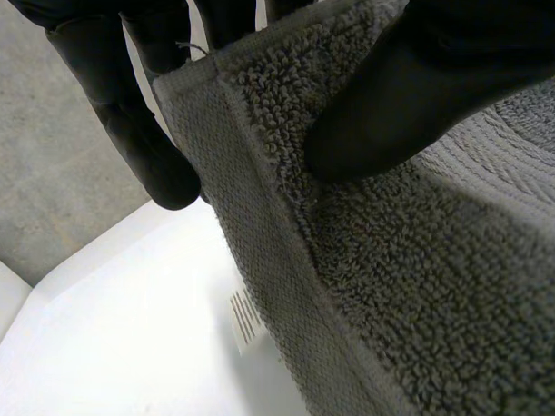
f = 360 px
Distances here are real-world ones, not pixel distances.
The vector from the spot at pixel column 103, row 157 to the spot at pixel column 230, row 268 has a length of 38.8 cm.
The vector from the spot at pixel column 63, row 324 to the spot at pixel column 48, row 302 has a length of 11.3 cm.
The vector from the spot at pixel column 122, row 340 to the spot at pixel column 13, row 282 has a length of 37.4 cm.
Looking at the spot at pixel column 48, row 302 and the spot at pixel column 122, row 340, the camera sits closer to the spot at pixel column 122, row 340.
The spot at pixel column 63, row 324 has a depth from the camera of 35.9 cm.
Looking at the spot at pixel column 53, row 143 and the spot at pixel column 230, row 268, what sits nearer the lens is the spot at pixel column 230, row 268.
